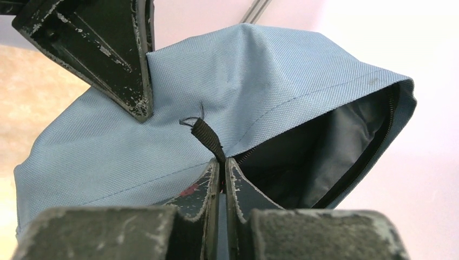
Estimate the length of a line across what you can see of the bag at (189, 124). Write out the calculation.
Real span ~ 26.4 cm
Endpoints: (36, 139), (415, 103)
Apparent span = sqrt((415 - 36)**2 + (139 - 103)**2) = 381 px
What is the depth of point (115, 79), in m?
0.152
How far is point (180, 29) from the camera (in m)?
0.690
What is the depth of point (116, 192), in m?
0.147
